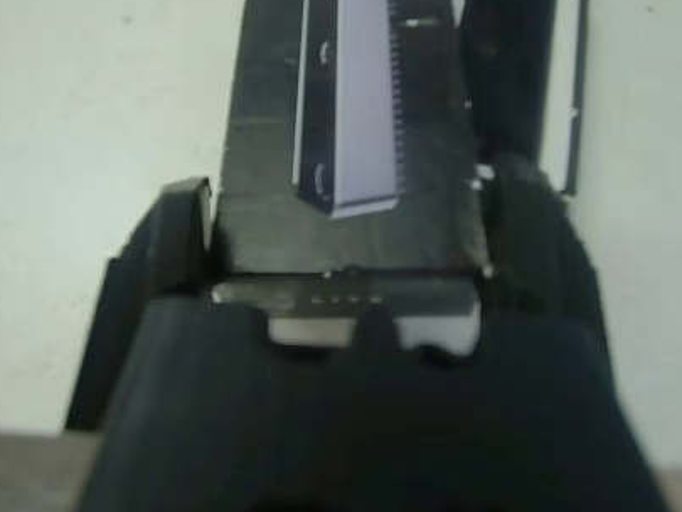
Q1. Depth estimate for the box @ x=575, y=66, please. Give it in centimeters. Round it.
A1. Roughly 15 centimeters from the viewpoint.

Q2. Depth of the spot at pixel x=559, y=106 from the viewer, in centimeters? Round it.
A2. 14 centimeters or so.

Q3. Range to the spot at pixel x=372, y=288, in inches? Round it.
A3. It's roughly 4 inches from the lens.

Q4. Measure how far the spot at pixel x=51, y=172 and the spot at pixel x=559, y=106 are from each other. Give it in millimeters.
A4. It's about 155 millimeters.

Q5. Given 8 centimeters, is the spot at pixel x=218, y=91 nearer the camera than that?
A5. No

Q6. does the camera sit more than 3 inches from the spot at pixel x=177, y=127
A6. Yes

